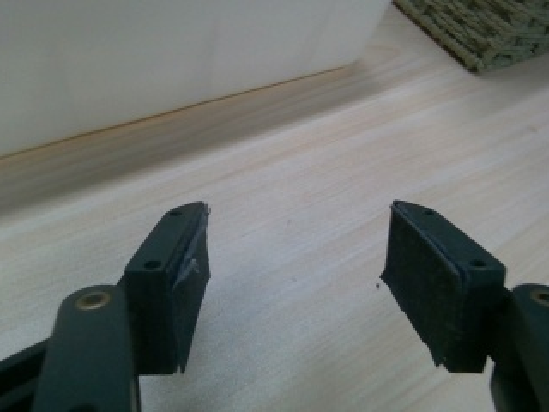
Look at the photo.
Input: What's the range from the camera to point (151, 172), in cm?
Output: Maybe 14.8 cm.
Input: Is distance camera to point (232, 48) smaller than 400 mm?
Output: yes
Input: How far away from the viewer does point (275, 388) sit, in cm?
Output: It's 11.6 cm away.
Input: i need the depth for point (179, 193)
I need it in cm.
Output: It's 14.6 cm away.
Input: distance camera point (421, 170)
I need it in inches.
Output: The depth is 7.2 in.
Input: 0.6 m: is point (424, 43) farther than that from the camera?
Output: no
